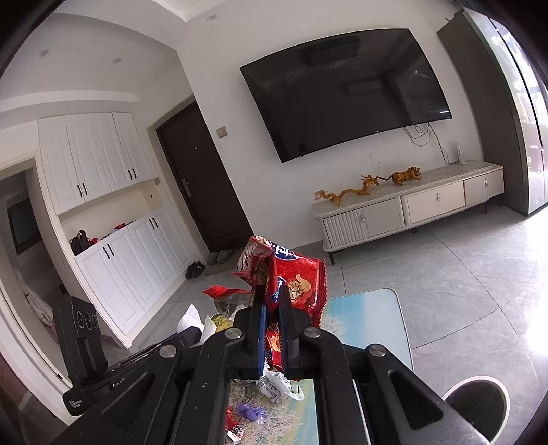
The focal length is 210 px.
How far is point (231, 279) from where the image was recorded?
2.013m

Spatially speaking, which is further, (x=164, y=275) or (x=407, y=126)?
(x=164, y=275)

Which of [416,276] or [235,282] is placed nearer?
[416,276]

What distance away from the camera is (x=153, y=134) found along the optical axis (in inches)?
87.45

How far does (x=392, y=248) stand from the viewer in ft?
4.479

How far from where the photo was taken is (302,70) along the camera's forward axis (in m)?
1.189

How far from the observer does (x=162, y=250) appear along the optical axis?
2226 millimetres

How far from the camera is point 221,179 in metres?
2.384

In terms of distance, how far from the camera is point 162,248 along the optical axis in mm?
2234

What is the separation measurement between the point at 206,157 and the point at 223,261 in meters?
1.281

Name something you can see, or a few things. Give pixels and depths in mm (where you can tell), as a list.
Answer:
- round dark bin [476,401]
- table [370,318]: 415 mm
- dark door [202,185]: 2487 mm
- purple scrap [252,412]: 273 mm
- red snack wrapper [295,277]: 134 mm

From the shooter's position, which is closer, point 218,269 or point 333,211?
point 333,211

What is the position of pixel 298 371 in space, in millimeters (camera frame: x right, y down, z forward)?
(10, 50, 68)

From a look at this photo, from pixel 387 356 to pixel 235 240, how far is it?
266.0 cm

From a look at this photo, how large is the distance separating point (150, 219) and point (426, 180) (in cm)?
270.6

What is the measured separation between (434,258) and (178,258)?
2.607 meters

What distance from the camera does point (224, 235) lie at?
2697 mm

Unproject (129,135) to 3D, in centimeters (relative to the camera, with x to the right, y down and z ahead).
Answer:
(-176.9, -130.4, 197.6)
